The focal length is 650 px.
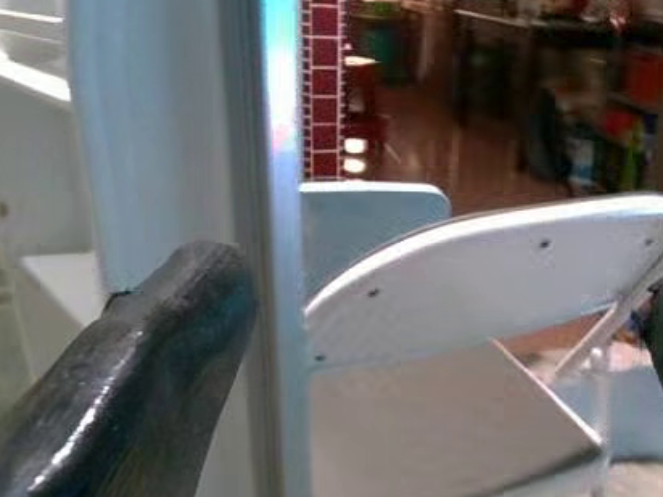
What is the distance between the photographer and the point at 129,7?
1.189ft

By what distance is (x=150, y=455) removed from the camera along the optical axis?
67 millimetres

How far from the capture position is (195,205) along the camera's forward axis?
0.423 m

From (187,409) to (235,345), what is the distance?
0.050 ft

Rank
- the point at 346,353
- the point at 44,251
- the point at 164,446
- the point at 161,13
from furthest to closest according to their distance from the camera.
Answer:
the point at 44,251
the point at 346,353
the point at 161,13
the point at 164,446

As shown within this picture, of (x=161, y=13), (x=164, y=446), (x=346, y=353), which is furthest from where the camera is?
(x=346, y=353)

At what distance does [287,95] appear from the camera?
1.263 feet

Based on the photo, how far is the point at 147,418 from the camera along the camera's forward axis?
0.068 metres

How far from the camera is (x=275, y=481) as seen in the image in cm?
51.6

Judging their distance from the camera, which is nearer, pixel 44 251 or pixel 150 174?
pixel 150 174

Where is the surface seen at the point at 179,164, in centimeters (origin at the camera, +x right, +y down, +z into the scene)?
(-9.2, -5.1, 41.0)

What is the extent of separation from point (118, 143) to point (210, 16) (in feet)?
0.296

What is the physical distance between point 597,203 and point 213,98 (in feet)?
1.007

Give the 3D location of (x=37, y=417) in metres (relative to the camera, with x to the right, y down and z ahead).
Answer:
(-0.027, 0.016, 0.064)

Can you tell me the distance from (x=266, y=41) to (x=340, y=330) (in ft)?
0.721

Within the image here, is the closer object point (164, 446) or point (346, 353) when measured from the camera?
point (164, 446)

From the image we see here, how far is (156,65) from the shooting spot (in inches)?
14.93

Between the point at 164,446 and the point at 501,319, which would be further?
the point at 501,319

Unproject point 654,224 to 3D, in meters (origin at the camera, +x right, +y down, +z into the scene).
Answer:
(0.275, -0.021, 0.531)

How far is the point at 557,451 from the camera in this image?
71.9cm

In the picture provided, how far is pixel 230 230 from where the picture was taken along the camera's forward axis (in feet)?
1.428

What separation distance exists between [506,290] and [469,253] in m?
0.085

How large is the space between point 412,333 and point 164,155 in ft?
0.814
